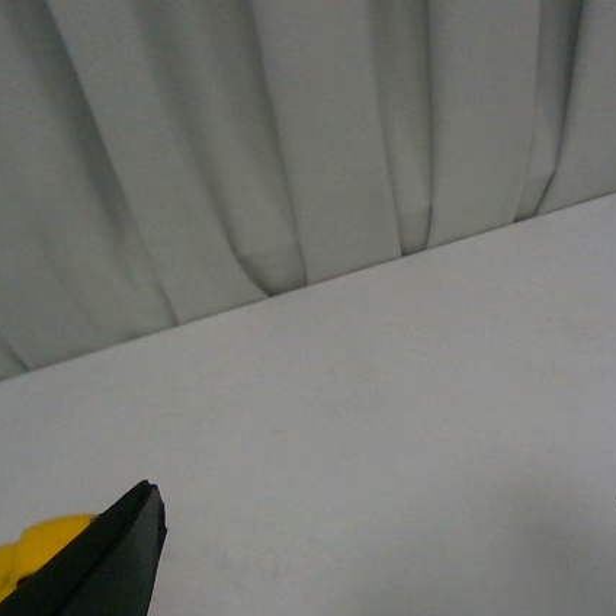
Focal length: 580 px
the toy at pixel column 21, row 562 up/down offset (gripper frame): 20.0 cm down
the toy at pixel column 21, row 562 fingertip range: 31.0 cm
